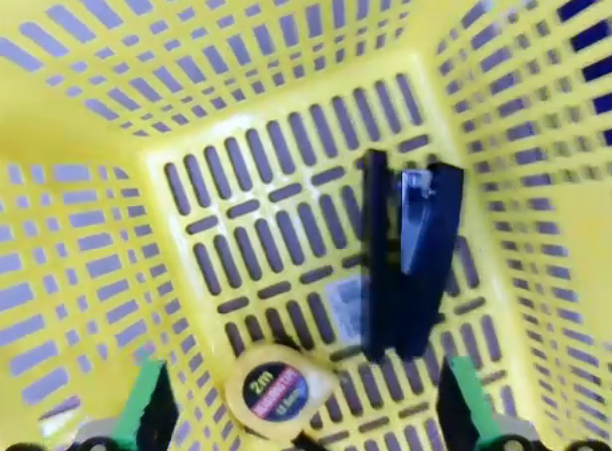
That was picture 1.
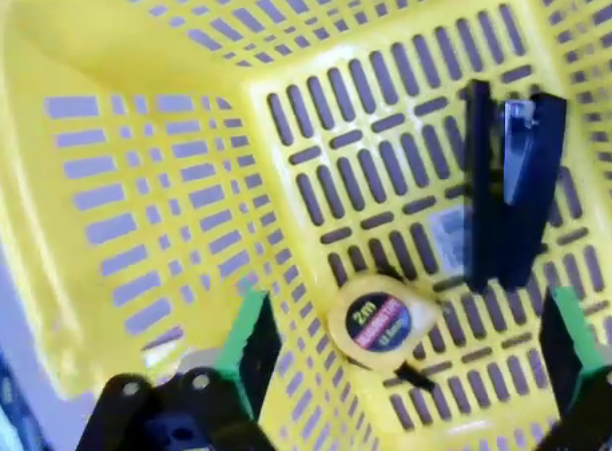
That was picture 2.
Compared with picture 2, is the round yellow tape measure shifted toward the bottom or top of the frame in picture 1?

bottom

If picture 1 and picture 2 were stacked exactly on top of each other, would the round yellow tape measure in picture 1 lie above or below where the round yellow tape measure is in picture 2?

below

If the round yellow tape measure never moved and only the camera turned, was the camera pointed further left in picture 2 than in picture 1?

yes

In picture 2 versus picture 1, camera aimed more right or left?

left

